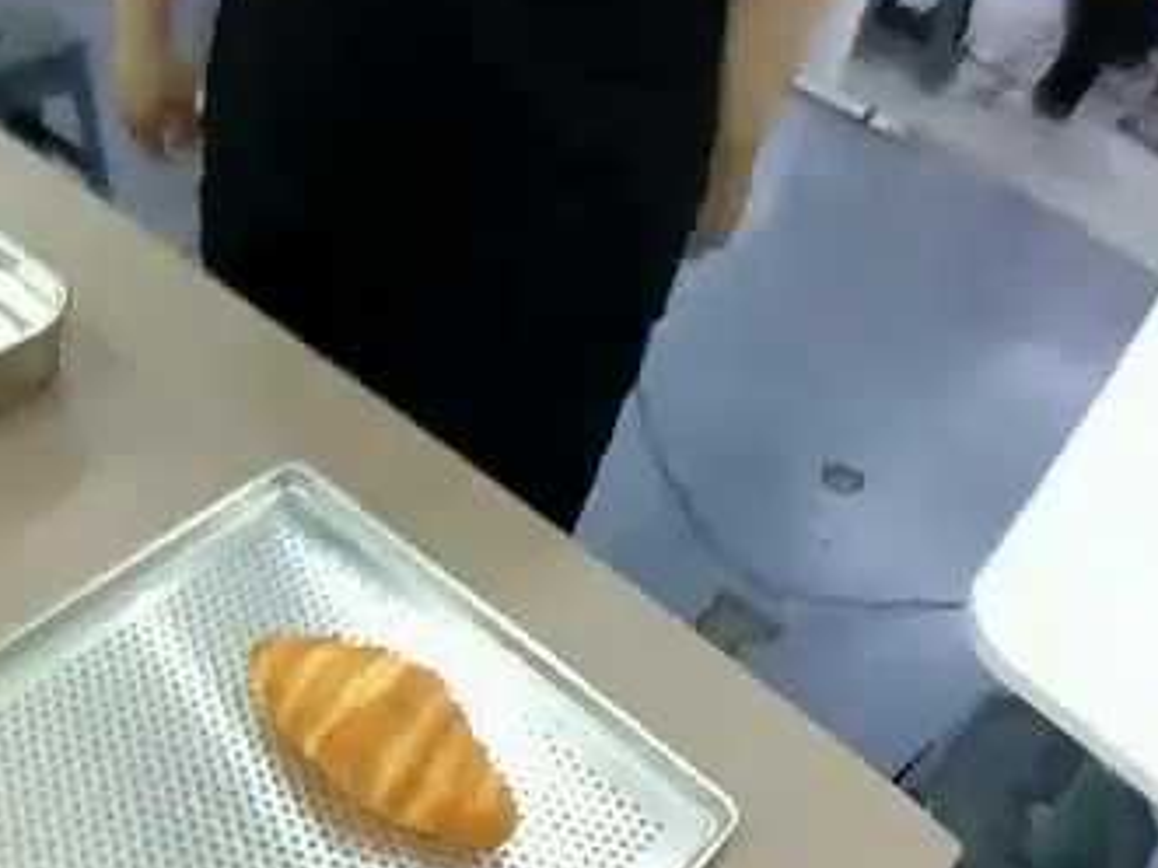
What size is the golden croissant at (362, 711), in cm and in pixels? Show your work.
Actual size ≈ 13.8 cm
Edge pixels: (277, 635), (504, 837)
Size in the image = sqrt((504 - 277)^2 + (837 - 635)^2) = 304 px
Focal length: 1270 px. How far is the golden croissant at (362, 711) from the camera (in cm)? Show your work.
Depth = focal length * actual size / size in the image = 1270 * 13.8 / 304 = 57.7 cm
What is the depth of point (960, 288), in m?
2.631
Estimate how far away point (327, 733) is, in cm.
54.4
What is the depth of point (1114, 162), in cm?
337.9
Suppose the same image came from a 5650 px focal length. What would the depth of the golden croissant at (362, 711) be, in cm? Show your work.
Depth = focal length * actual size / size in the image = 5650 * 13.8 / 304 = 256.5 cm
